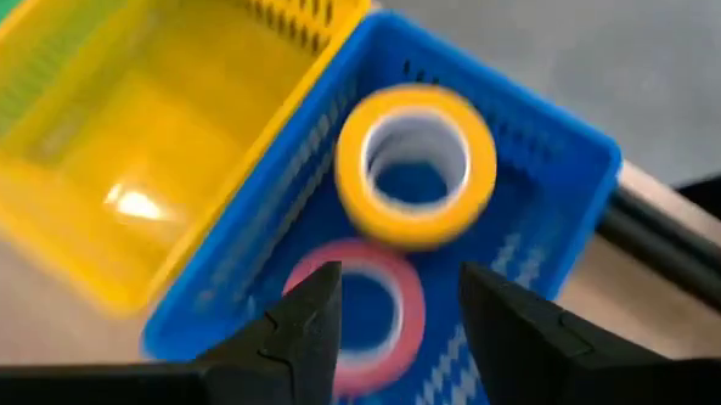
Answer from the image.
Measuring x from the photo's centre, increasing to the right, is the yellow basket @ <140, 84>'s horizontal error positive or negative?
negative
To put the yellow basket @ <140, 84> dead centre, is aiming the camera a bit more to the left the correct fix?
yes
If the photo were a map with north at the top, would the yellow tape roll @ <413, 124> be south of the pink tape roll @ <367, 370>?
no
